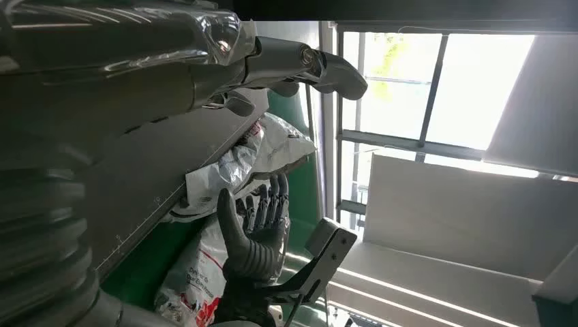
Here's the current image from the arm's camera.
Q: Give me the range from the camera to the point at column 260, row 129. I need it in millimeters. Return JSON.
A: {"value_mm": 451}
